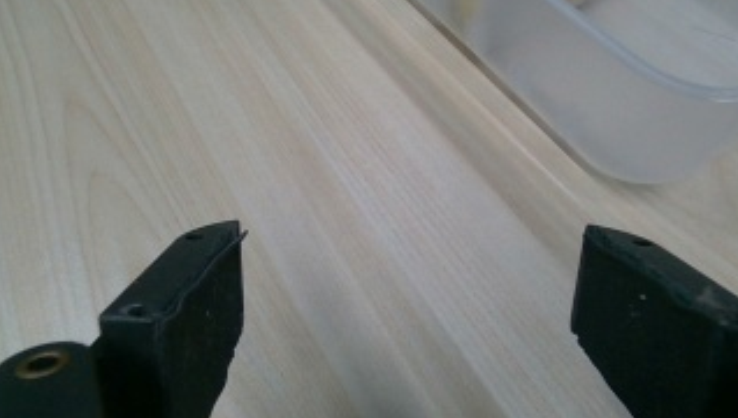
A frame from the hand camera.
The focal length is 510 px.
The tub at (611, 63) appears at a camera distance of 131 millimeters.
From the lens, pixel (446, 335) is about 143 millimeters away.
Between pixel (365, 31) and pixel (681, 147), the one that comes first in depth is pixel (681, 147).
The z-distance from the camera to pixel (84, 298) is 151 millimeters.
